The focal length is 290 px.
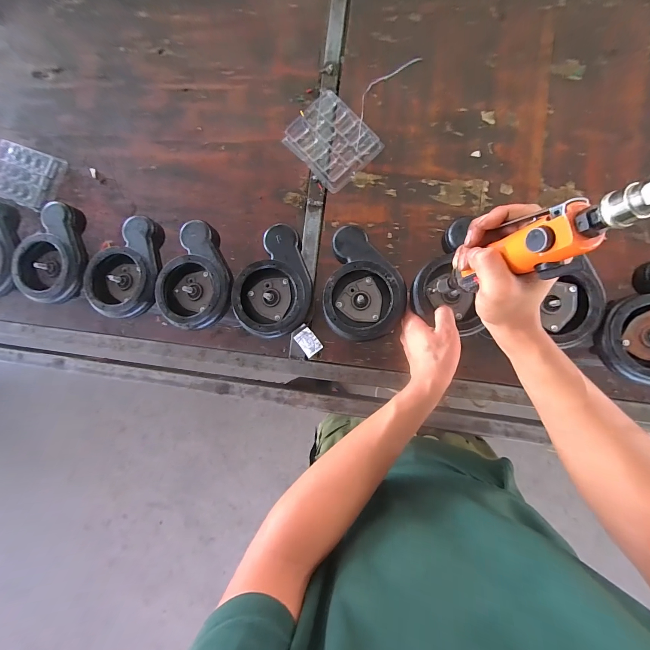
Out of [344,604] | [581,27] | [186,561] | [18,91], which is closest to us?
[344,604]

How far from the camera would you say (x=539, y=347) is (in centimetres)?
28.0

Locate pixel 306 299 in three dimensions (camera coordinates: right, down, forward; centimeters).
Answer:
(-2.7, -3.9, 42.9)

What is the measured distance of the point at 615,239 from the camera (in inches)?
22.09

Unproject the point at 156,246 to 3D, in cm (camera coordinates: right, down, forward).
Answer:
(-28.1, -13.2, 48.2)

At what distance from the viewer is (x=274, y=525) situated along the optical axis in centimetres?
27.4

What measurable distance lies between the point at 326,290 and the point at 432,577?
0.329 meters

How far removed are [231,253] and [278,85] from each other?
0.376m

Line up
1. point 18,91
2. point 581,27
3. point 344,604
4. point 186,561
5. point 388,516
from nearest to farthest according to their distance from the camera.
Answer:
point 344,604 → point 388,516 → point 581,27 → point 18,91 → point 186,561

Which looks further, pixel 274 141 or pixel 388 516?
pixel 274 141

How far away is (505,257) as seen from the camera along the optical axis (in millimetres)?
250

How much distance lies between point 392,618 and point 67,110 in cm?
116.2

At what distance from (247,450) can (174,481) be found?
40.2 cm

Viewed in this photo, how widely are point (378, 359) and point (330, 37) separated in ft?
2.354

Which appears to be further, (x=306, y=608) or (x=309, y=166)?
(x=309, y=166)

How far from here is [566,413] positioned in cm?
28.0

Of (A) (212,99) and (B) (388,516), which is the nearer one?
(B) (388,516)

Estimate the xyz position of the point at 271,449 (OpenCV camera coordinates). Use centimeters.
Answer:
(-27.6, 63.6, 147.6)

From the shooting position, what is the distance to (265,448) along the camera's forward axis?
58.31 inches

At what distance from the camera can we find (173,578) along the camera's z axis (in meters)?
1.538

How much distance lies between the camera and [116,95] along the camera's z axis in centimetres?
74.2

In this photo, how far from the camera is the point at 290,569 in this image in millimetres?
253

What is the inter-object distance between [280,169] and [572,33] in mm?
649
